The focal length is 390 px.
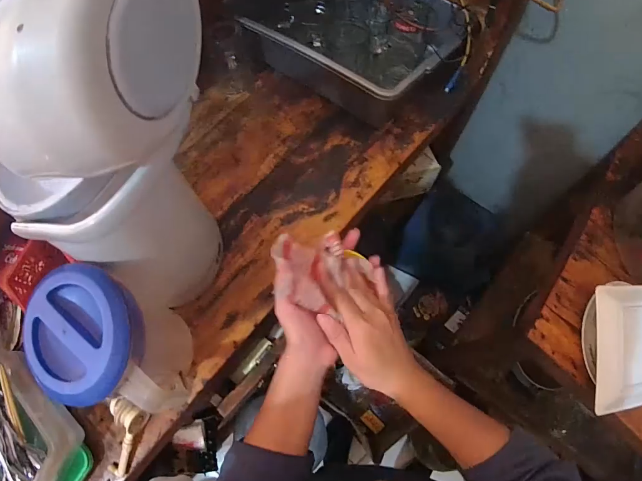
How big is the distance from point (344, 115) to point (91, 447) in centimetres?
67.6

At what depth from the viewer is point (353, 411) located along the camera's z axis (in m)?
1.211

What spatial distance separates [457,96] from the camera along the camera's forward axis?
2.147ft

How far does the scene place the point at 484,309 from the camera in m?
1.010

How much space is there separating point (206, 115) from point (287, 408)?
50.8cm

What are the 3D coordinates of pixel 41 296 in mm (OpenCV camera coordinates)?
(-267, 48, 291)

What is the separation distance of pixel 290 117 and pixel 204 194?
0.197m

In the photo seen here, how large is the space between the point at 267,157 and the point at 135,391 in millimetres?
418

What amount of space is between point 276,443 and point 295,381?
7.3cm

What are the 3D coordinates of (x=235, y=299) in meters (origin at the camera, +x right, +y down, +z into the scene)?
(-0.120, 0.082, 0.529)

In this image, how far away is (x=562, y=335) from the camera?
0.494 meters

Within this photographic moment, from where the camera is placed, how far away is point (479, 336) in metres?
0.939

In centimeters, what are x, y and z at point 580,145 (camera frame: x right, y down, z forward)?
(60.1, -23.3, 73.0)

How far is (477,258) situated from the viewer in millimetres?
1212

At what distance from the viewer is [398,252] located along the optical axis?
1434 mm

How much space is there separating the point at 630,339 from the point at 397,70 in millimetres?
587

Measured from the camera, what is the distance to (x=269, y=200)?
585 millimetres

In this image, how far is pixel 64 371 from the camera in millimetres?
275
